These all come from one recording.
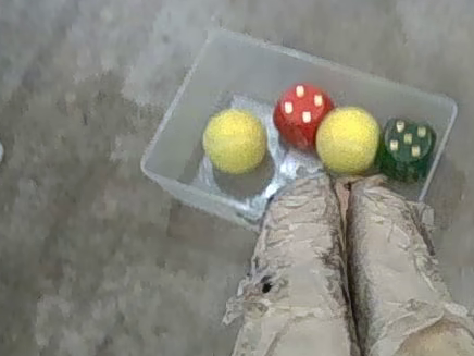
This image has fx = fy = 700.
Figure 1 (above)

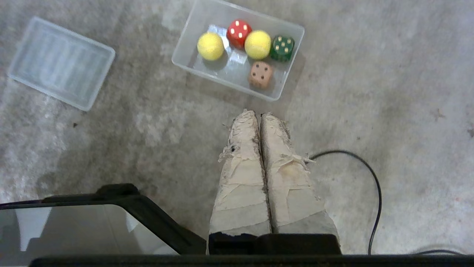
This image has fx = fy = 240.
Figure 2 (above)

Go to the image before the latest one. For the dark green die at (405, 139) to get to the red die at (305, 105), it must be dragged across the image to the left.
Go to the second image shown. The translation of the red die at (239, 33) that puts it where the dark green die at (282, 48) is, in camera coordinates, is 10 cm to the right, 4 cm down and 1 cm back.
